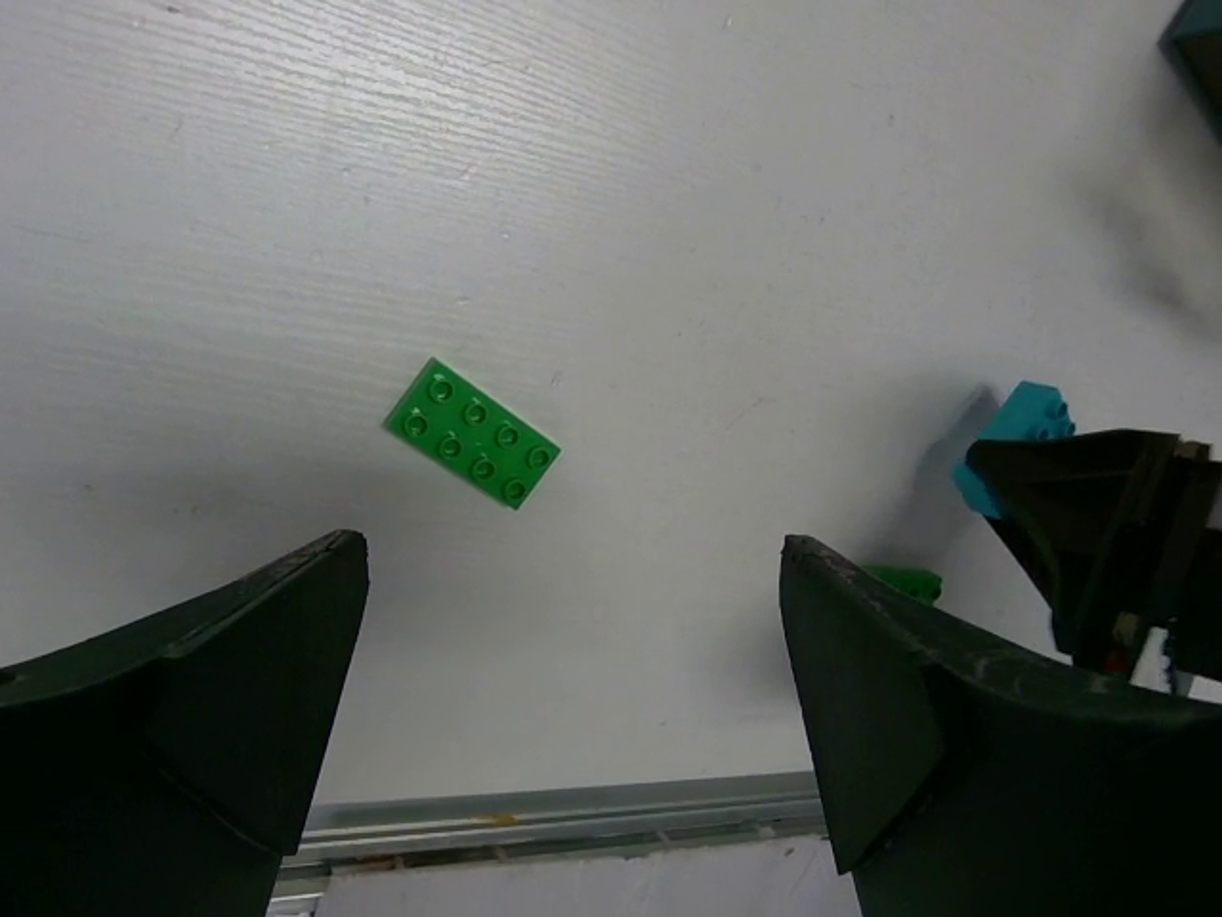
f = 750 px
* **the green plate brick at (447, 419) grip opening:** 3 centimetres
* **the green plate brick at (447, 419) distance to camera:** 29 centimetres
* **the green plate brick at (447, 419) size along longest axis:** 6 centimetres
